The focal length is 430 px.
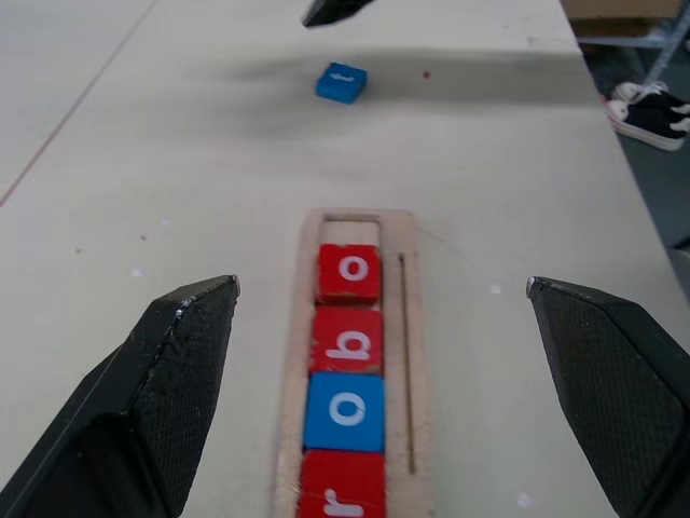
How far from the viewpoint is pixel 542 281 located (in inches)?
3.88

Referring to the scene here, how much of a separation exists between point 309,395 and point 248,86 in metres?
0.238

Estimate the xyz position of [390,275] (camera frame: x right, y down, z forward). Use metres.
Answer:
(0.023, 0.008, 0.215)

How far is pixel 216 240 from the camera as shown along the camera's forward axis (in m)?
0.230

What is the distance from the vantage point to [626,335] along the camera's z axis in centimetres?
6.9

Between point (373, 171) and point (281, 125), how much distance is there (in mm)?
74

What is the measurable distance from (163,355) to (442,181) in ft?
0.728

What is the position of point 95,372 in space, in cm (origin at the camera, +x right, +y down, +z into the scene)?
(-3.8, 1.7, 6.3)

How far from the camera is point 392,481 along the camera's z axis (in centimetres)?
15.9

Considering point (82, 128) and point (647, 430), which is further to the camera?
point (82, 128)

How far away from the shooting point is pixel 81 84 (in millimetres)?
315

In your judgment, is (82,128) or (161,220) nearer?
(161,220)

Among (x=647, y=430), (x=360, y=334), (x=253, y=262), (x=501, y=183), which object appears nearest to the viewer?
(x=647, y=430)

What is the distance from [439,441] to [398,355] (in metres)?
0.039

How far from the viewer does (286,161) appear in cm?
26.7

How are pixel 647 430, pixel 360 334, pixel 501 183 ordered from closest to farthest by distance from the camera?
pixel 647 430 < pixel 360 334 < pixel 501 183

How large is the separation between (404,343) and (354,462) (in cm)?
5.7

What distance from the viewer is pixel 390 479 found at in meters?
0.159

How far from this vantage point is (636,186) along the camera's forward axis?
0.261 m

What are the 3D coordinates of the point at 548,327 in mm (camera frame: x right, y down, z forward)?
(44, 15, 92)

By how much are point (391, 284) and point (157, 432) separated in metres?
0.158

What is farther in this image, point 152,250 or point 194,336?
point 152,250

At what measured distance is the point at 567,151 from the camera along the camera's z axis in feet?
0.914
